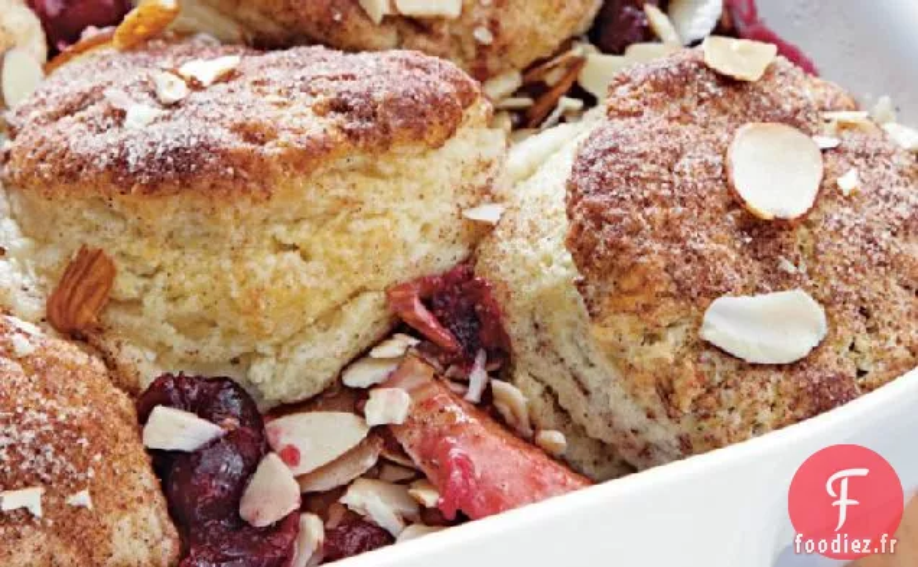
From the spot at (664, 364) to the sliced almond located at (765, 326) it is 1.7 centimetres.
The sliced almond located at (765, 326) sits 25.8 centimetres from the camera.
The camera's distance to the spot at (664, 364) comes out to 25.6 centimetres.
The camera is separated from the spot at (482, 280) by 27.7 centimetres.
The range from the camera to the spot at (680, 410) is 25.6 centimetres.
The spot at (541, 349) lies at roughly 27.3 centimetres from the camera.
